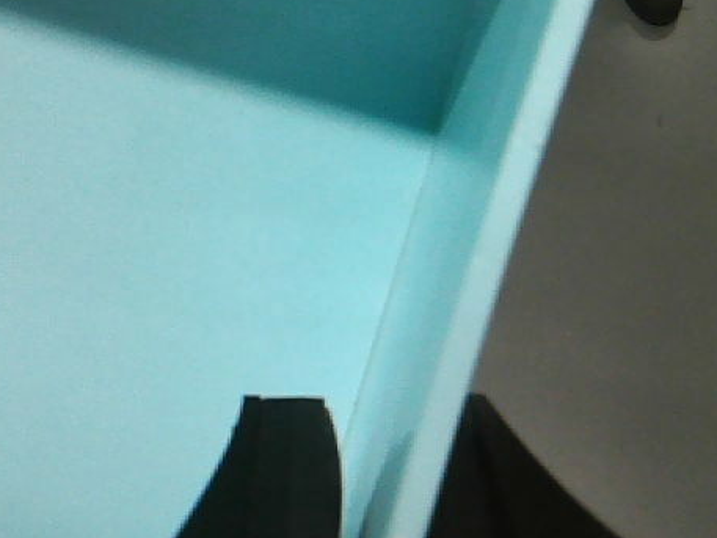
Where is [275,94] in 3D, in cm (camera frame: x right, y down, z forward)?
(-2.1, -4.3, 19.1)

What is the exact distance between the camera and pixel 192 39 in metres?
0.19

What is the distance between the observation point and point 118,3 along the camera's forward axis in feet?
0.64

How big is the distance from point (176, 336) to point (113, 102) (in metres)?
0.06

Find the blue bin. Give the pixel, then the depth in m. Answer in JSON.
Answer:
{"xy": [126, 203], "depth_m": 0.186}

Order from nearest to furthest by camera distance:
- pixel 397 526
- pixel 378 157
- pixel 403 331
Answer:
pixel 397 526 < pixel 403 331 < pixel 378 157

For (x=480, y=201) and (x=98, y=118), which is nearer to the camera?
(x=480, y=201)

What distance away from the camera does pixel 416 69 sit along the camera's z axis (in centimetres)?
19.9

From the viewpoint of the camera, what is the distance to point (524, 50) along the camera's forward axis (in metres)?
0.13

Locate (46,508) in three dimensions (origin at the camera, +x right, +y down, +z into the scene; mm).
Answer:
(-73, 56, 185)

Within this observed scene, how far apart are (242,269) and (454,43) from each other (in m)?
0.08

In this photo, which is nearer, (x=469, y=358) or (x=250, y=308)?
(x=469, y=358)

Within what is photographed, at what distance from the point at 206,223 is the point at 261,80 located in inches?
1.50

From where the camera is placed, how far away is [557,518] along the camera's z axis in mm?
82

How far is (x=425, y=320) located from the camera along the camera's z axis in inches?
5.32

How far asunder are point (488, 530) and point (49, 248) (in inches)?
5.44

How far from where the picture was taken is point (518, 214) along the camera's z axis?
107 millimetres

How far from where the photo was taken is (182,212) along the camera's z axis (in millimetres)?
187
